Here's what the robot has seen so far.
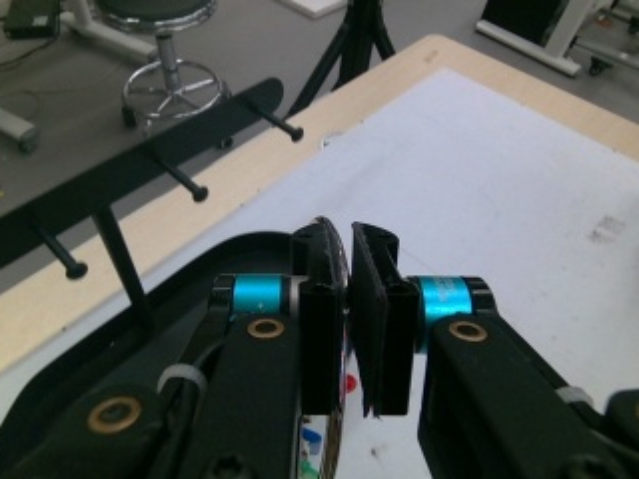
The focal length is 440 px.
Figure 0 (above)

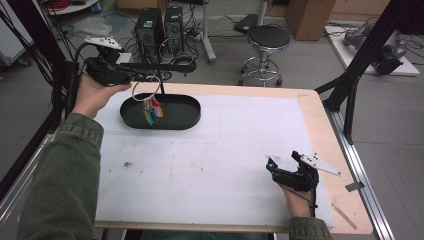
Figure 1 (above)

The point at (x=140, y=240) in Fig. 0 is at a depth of 43 cm.
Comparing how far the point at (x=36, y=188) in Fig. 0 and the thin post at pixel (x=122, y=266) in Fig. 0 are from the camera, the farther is the point at (x=36, y=188) in Fig. 0.
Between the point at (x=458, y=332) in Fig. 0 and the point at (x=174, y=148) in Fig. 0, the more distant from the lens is the point at (x=174, y=148) in Fig. 0.
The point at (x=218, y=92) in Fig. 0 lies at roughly 142 cm from the camera.
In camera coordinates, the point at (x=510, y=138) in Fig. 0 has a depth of 56 cm.
